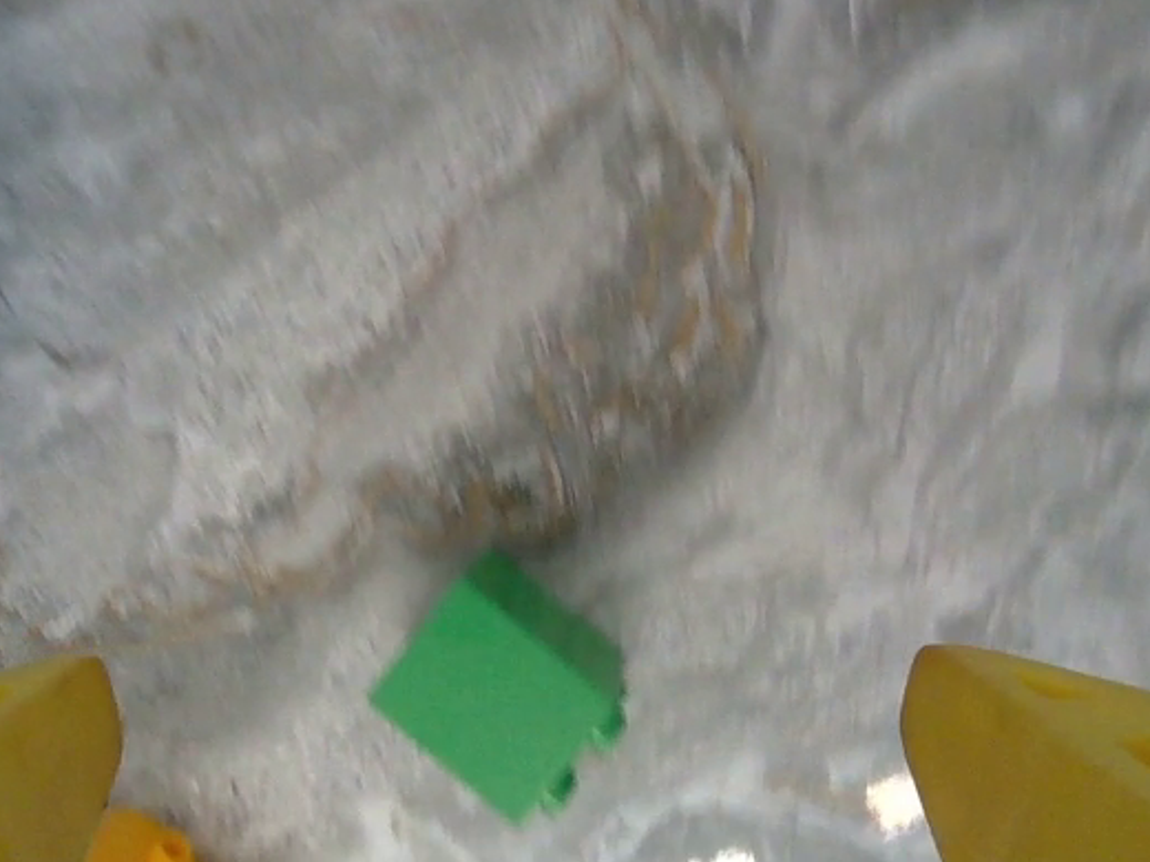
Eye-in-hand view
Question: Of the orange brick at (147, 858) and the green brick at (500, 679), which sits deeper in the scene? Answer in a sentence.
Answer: When the orange brick at (147, 858) and the green brick at (500, 679) are compared by camera distance, the farther is the orange brick.

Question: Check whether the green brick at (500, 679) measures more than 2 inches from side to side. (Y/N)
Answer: N

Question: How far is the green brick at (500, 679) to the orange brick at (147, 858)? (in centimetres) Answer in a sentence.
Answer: A string stretched from the green brick at (500, 679) to the orange brick at (147, 858) would measure 10.1 centimetres.

